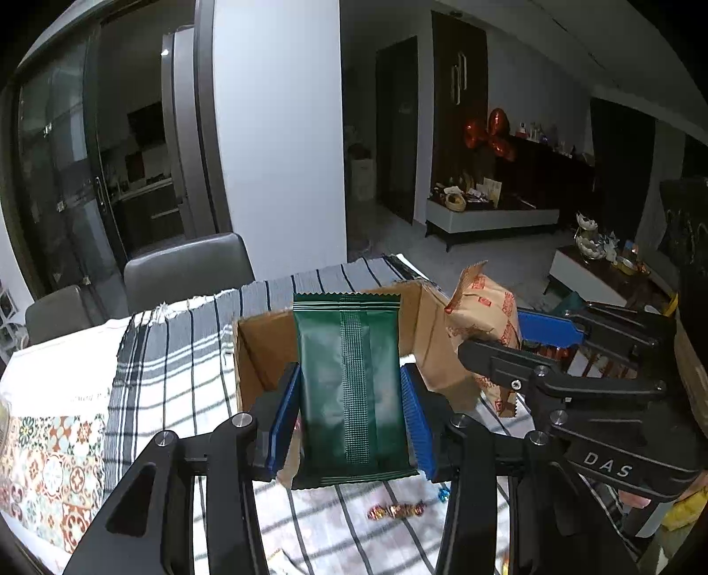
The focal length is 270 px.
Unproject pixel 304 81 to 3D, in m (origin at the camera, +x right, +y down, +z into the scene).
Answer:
(-0.211, -0.999, 0.926)

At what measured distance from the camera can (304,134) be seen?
1089 mm

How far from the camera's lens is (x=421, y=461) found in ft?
0.243

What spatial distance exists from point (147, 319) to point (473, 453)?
2.241ft

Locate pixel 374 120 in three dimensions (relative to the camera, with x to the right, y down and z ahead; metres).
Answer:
(0.296, -2.282, 2.879)

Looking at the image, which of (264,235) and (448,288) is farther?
(448,288)

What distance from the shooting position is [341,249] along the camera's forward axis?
1.530m

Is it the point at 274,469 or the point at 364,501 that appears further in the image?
the point at 364,501

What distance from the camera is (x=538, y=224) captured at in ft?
8.298

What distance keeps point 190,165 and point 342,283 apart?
1140 millimetres

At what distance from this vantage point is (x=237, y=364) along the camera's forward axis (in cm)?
22.7

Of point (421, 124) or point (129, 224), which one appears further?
point (129, 224)

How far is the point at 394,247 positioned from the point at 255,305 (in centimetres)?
195.8

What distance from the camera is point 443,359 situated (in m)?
0.323

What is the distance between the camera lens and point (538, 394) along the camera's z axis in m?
0.082

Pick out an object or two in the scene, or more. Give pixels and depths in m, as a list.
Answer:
- dark green snack packet (352, 389): 0.109 m
- gold packet (484, 316): 0.116 m
- open cardboard box (261, 354): 0.307 m
- checked cloth (177, 354): 0.432 m

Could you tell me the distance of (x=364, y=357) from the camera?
11.6 cm

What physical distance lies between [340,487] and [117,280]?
66.88 inches
